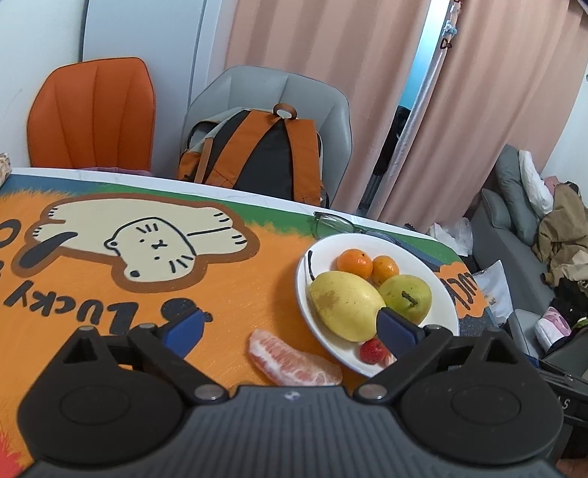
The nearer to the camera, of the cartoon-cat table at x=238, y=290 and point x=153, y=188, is the cartoon-cat table at x=238, y=290.
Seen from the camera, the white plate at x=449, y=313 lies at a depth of 11.7 inches.
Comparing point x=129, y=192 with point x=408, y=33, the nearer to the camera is point x=129, y=192.
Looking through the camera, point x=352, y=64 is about 46.7 inches away.
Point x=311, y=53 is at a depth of 45.4 inches.
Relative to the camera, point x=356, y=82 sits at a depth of 49.1 inches.
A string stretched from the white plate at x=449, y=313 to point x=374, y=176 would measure 59.7 inches.
